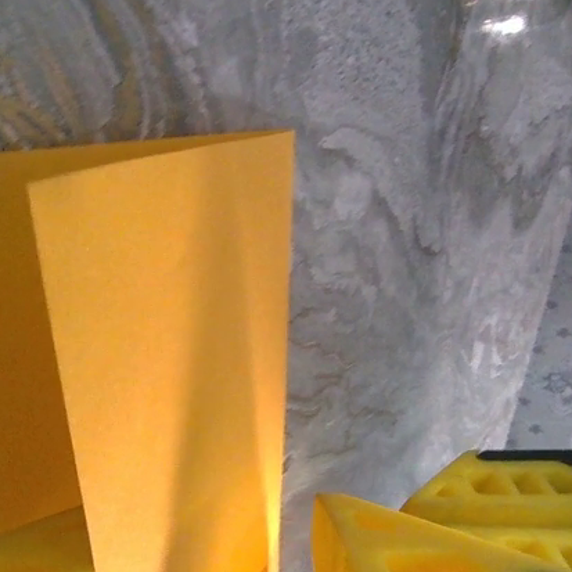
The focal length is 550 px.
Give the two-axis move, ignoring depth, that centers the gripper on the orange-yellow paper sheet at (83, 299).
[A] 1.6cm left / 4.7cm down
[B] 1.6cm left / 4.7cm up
[B]
